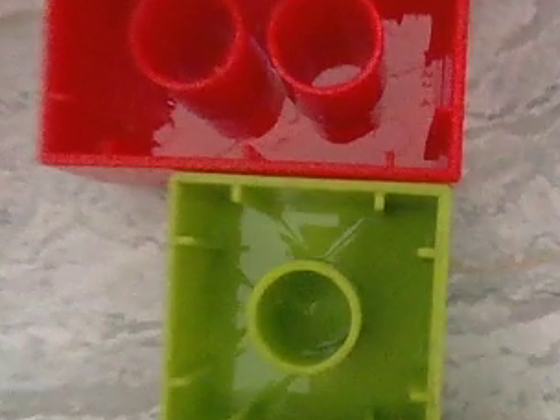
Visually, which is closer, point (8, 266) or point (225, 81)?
point (225, 81)

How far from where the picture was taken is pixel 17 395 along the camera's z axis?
0.108 metres

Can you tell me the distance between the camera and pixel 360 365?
0.300 feet

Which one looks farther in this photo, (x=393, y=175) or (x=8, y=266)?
(x=8, y=266)

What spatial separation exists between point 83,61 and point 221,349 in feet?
0.127

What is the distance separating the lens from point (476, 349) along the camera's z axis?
9.9 cm

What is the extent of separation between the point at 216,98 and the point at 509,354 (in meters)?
0.053

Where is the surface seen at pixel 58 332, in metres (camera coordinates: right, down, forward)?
(-0.032, 0.018, 0.108)

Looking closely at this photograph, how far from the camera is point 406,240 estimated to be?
3.58 inches

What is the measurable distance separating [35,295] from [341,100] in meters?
0.056

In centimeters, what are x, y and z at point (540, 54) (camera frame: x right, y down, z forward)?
(3.7, -2.2, 10.1)

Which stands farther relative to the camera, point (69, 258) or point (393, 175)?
point (69, 258)

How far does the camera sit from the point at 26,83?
112mm

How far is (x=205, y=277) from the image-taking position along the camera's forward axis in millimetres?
90

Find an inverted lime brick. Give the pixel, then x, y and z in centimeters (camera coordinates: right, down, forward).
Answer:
(304, 317), at (0.3, 1.4, 9.4)

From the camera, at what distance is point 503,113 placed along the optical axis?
0.101 metres

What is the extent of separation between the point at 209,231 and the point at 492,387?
4.5 cm

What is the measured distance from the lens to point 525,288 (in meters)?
0.099

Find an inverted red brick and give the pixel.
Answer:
[258,26]
